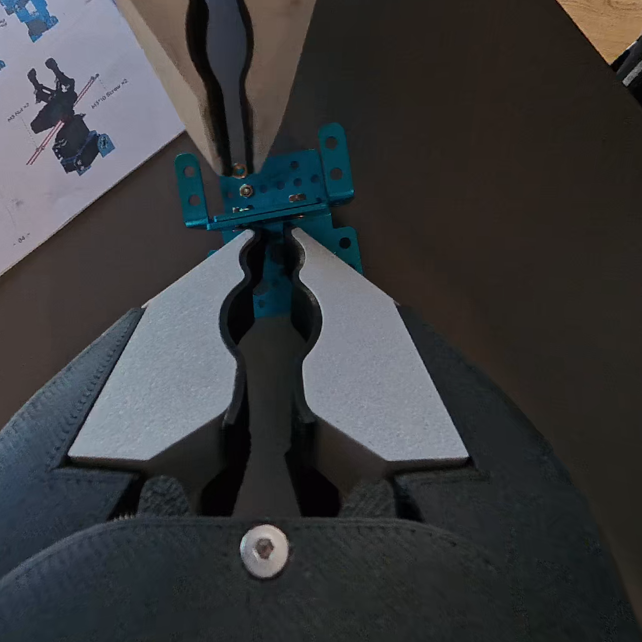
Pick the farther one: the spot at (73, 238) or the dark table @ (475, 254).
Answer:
spot at (73, 238)
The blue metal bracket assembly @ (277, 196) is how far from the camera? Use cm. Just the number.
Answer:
13.1
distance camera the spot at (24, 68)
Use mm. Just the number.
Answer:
191
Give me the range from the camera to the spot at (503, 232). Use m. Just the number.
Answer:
0.153
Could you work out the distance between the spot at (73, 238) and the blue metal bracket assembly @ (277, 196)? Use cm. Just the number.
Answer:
11.3
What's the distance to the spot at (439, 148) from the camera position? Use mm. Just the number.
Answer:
159
